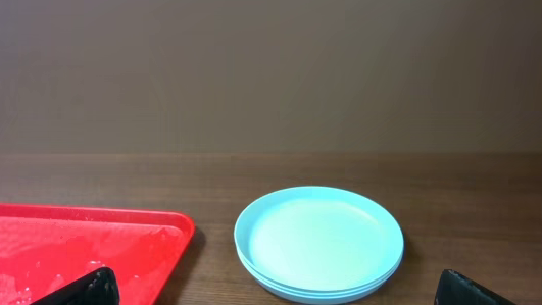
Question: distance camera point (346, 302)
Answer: 0.302 m

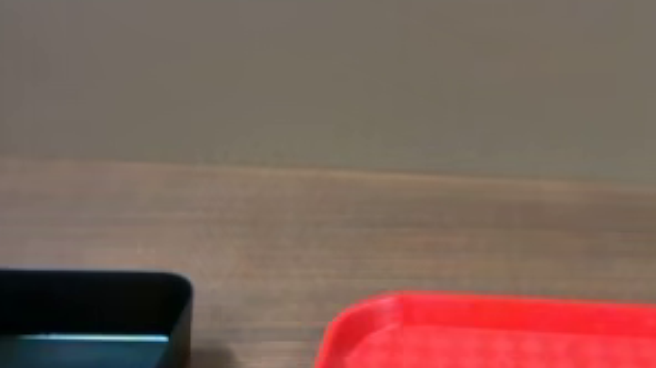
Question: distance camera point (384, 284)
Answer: 0.459 m

